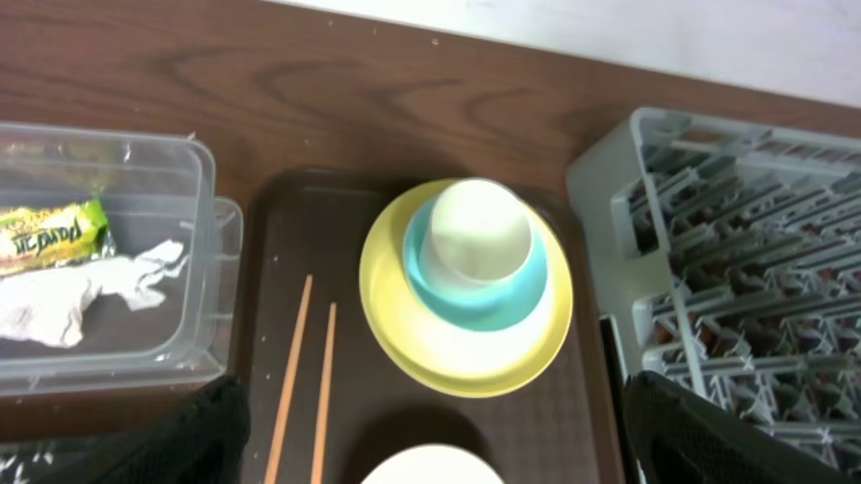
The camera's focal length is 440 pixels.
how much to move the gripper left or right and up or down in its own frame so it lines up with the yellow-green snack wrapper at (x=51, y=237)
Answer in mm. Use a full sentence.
In the gripper frame, pointing the fingers straight at the yellow-green snack wrapper at (x=51, y=237) calls for a shift of 263 mm left and 55 mm down.

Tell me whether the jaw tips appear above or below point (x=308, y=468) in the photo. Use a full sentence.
The jaw tips appear above point (x=308, y=468) in the photo.

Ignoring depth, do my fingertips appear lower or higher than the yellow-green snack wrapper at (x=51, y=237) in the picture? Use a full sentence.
In the picture, the fingertips appear lower than the yellow-green snack wrapper at (x=51, y=237).

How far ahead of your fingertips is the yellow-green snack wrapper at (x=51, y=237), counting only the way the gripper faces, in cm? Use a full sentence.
Only counting the approach direction, the yellow-green snack wrapper at (x=51, y=237) is forward of the fingertip plane by 19.7 cm.

